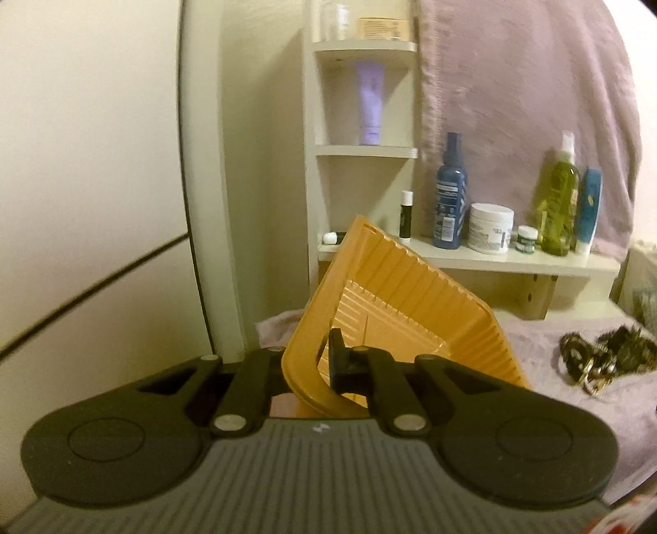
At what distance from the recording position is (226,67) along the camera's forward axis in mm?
391

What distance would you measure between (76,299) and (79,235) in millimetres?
69

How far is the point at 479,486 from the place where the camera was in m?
0.036

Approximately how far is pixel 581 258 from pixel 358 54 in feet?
1.393

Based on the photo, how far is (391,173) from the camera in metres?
0.415

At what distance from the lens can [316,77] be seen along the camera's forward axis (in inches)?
12.25

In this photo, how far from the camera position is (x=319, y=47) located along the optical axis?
0.939 ft

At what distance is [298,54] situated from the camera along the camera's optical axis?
376mm

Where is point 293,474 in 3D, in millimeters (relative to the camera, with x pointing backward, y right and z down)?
(-44, -5, 37)

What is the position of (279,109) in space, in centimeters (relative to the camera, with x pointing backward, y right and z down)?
(-41.4, -6.3, -22.6)

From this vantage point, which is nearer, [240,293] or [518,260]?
[518,260]

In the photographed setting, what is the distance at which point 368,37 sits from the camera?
286 mm

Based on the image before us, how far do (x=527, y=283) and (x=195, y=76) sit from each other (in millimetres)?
601

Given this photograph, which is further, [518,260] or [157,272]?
[157,272]

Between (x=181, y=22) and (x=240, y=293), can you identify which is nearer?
(x=181, y=22)

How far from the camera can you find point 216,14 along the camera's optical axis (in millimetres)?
329

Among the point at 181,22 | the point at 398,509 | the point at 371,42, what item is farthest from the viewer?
the point at 181,22

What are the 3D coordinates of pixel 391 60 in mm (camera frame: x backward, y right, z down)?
(-317, 87, -251)

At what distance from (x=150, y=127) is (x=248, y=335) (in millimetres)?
404

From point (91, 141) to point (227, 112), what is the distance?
23.0 centimetres

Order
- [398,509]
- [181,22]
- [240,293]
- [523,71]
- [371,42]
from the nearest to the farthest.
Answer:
[398,509], [371,42], [523,71], [181,22], [240,293]

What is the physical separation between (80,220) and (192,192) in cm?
20.6

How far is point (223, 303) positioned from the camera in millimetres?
506
